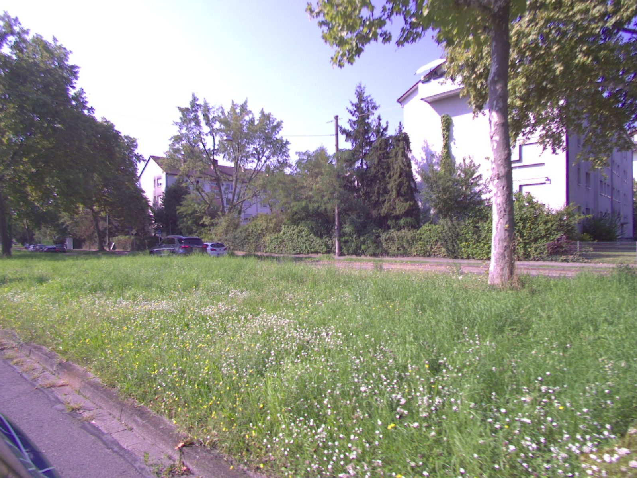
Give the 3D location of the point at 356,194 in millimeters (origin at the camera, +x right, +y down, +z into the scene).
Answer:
(3233, -3569, 33132)

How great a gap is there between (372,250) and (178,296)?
74.1 ft

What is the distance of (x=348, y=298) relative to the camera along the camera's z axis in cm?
734

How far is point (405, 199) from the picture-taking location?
28.0 m

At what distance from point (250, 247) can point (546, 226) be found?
27.3m

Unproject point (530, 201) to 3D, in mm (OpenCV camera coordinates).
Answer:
(12257, -2103, 22590)

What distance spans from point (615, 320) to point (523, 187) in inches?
1024

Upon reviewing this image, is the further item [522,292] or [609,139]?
[609,139]

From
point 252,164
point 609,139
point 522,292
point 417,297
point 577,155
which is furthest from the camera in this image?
point 252,164

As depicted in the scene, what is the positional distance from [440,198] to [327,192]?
8.51 m

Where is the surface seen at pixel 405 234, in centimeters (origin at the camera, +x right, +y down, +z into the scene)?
(628, -30, 2835)

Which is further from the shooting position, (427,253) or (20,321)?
(427,253)

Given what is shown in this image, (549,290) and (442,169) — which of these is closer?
(549,290)

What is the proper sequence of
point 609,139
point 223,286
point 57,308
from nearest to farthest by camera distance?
1. point 57,308
2. point 223,286
3. point 609,139

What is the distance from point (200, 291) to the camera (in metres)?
8.15

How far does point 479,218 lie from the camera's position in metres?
24.8

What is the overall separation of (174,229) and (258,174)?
70.6ft

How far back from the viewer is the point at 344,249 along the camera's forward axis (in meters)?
31.8

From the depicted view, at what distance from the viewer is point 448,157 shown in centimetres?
3107

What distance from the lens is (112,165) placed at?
108ft

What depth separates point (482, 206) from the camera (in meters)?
25.1

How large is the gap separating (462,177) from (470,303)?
21.7 metres

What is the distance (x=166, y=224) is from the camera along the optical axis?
209ft
